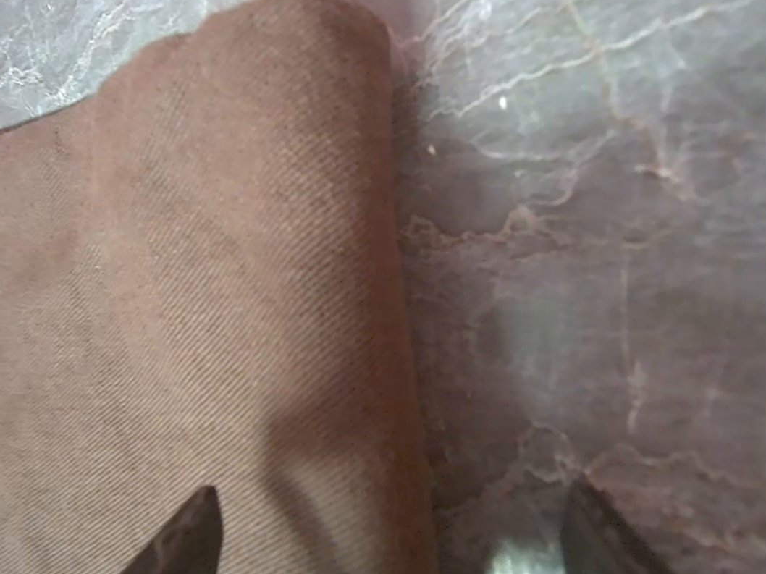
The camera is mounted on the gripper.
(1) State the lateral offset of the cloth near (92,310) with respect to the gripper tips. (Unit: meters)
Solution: Around 0.079 meters to the left.
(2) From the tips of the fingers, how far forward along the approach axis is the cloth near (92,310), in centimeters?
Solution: About 5.1 centimeters.
